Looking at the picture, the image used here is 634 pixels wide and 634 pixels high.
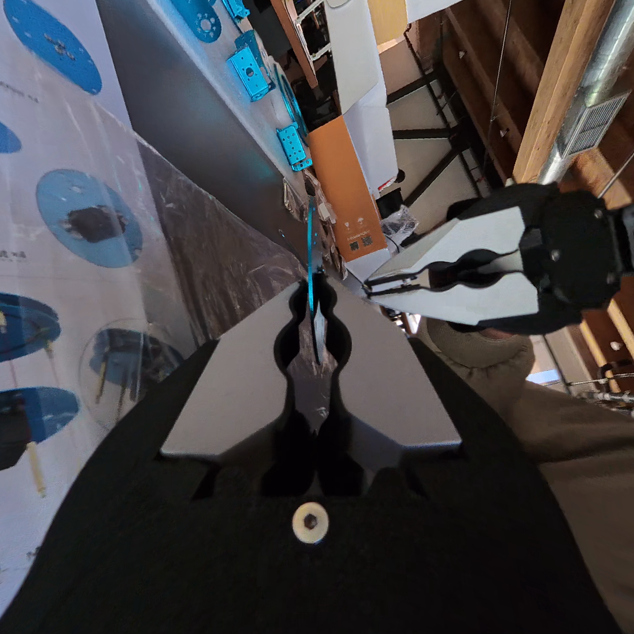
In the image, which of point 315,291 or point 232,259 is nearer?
point 315,291

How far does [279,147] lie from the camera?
1.305 feet

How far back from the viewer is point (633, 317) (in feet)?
12.563

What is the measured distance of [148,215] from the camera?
14.7 cm

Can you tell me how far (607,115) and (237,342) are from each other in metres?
4.223

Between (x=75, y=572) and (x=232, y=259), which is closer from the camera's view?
(x=75, y=572)

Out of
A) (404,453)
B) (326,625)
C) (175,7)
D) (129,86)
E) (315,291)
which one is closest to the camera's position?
(326,625)

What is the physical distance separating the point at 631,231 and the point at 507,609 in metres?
0.228

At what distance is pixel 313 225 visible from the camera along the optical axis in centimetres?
40.2

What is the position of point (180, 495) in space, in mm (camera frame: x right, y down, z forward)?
(-25, 33, 57)

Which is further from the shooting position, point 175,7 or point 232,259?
point 175,7

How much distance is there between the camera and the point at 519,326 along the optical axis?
0.180 meters

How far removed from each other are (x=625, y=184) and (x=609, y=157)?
35.2 centimetres

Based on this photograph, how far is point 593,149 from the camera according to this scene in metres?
3.343

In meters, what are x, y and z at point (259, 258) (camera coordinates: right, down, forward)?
(-0.047, -0.048, 0.248)

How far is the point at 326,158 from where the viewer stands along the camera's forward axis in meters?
0.587

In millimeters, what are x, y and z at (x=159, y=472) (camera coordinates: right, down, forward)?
(-31, 31, 61)

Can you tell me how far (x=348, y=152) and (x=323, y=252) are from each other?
25.9 cm

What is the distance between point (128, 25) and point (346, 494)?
0.321m

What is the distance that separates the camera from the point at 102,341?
0.358 ft

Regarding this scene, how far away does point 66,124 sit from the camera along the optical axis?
12.1 centimetres

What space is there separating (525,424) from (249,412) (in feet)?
1.225

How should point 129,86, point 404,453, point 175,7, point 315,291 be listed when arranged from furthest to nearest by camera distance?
1. point 175,7
2. point 129,86
3. point 315,291
4. point 404,453
